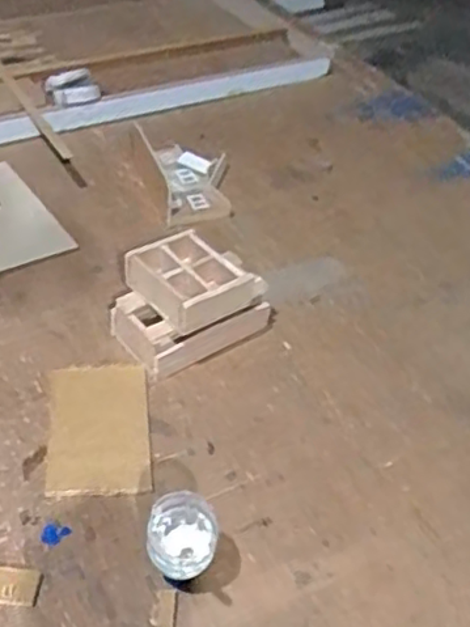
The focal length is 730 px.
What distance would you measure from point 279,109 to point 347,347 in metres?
0.578

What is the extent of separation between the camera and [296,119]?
52.10 inches

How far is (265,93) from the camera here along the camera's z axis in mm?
1400

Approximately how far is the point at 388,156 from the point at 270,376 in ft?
1.753

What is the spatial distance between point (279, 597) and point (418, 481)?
0.217 m

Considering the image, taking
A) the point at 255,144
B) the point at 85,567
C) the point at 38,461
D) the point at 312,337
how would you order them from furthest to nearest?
the point at 255,144
the point at 312,337
the point at 38,461
the point at 85,567

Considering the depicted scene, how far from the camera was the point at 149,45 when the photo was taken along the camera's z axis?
4.746ft

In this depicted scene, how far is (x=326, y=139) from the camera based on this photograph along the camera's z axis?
1.296 m

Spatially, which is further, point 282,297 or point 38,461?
point 282,297

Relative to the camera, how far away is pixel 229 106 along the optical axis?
136.3 cm

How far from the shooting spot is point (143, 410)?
839 mm

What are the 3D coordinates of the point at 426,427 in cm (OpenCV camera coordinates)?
(22.5, 13.5, 86.8)

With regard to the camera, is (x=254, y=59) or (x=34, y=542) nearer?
(x=34, y=542)

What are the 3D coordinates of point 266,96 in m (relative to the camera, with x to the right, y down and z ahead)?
(0.056, -0.399, 1.393)

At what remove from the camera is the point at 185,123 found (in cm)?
131.0

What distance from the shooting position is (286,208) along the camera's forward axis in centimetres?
115.9

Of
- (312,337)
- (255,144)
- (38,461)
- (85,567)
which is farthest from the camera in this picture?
(255,144)

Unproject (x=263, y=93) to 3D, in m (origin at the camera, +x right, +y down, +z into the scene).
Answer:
(0.052, -0.406, 1.401)

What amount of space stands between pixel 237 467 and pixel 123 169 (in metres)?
0.587

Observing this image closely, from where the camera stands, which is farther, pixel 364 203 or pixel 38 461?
pixel 364 203

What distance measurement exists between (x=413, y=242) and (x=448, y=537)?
0.460 meters

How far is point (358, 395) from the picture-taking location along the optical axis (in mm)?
887

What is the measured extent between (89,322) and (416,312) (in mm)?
436
